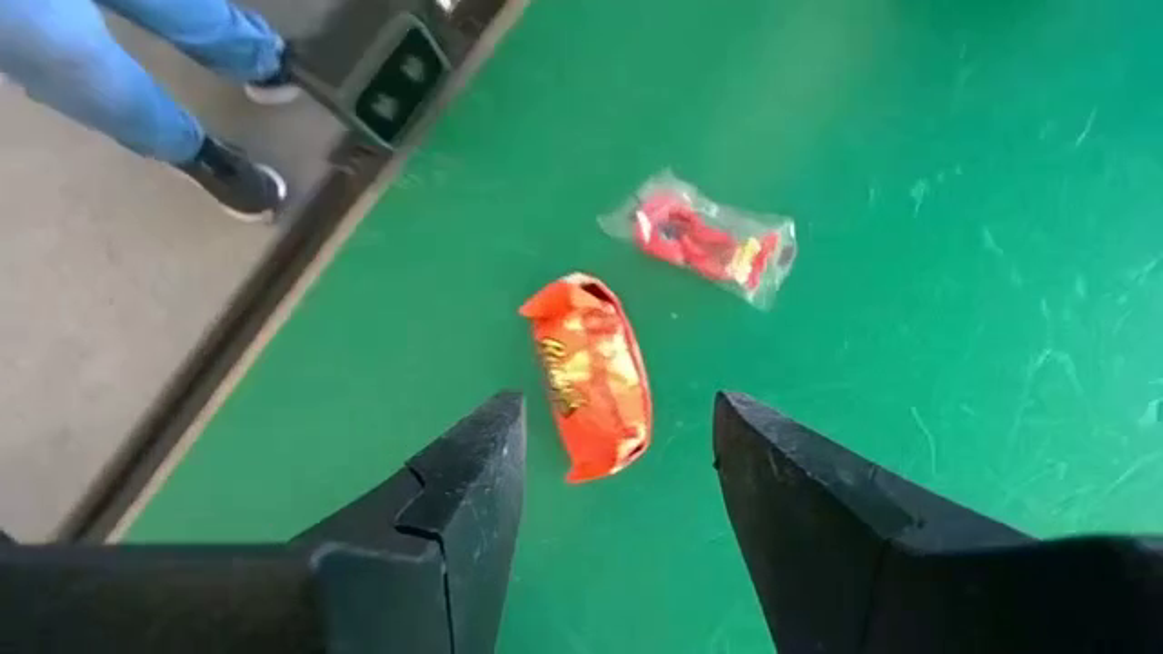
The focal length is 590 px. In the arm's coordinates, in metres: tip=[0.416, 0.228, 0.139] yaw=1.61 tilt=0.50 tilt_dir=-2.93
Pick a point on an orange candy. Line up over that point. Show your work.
Orange candy: at (591, 378)
Where the gripper would land: (633, 414)
Gap right in the picture ≈ -0.015 m
Gap up in the picture ≈ 0.014 m
Picture right, in the arm's axes = (cos(yaw), sin(yaw)) = (cos(1.61), sin(1.61)) = (-0.039, 0.999)
Picture up, in the arm's axes = (-sin(yaw), cos(yaw)) = (-0.999, -0.039)
Move = gap right · picture right + gap up · picture up = -0.015 · (-0.039, 0.999) + 0.014 · (-0.999, -0.039) = (-0.013, -0.016) m
Goal = tip + move = (0.416, 0.228) + (-0.013, -0.016) = (0.403, 0.212) m
Length of the move = √((-0.013)² + (-0.016)²) = 0.021 m
Lined up to begin with (within 0.02 m)? 0.021 ≥ 0.02, so no
